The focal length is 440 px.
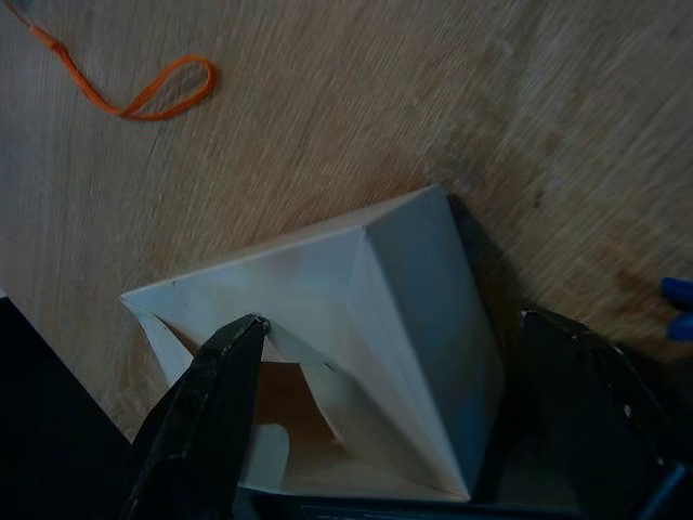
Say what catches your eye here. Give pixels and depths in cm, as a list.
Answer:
- folded white carton (357, 326): 9.6 cm

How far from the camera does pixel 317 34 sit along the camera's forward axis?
139 mm

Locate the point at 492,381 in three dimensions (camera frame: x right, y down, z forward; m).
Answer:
(0.037, 0.032, 0.116)

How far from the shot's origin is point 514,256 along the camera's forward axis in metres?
0.122

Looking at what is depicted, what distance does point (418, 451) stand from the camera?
0.099 metres

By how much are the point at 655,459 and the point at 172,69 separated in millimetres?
202

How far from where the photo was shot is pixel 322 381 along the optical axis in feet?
0.354

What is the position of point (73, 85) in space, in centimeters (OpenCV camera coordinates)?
(-14.5, -9.1, 22.9)

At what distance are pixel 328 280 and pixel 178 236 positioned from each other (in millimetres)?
143

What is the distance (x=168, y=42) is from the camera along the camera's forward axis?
0.182 metres

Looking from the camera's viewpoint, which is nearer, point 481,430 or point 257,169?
point 481,430

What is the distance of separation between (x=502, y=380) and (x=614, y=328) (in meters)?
0.032

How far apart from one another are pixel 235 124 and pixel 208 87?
20 millimetres

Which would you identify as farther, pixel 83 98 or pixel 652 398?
pixel 83 98

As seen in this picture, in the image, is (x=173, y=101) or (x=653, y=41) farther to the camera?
(x=173, y=101)

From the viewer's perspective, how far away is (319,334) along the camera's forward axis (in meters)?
0.104

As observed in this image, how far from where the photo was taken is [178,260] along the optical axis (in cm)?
22.0

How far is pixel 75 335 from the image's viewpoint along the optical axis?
304mm
